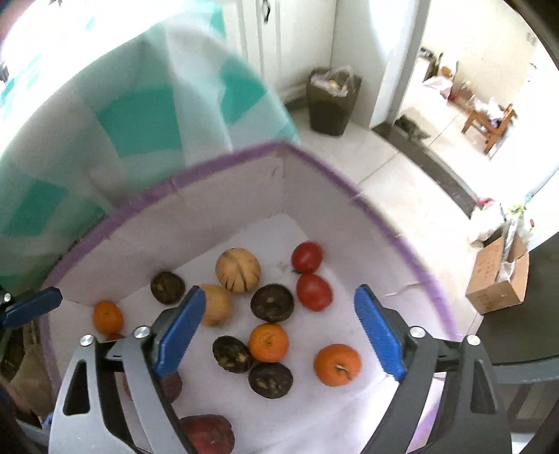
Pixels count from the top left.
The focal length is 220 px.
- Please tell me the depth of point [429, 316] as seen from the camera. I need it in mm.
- 122 millimetres
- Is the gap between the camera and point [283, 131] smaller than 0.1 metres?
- no
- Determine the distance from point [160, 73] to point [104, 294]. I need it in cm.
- 24.2 centimetres
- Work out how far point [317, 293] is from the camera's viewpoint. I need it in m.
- 0.198 metres
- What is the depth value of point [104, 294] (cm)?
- 18.5 centimetres
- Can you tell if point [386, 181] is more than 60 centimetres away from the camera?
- yes
